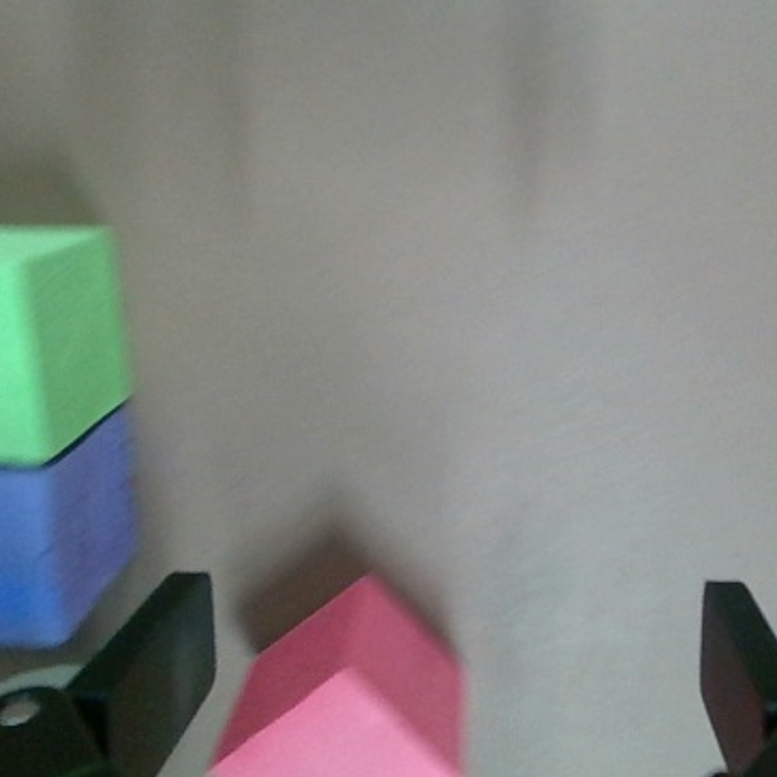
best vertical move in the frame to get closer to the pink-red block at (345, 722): down
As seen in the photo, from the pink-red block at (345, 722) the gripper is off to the right.
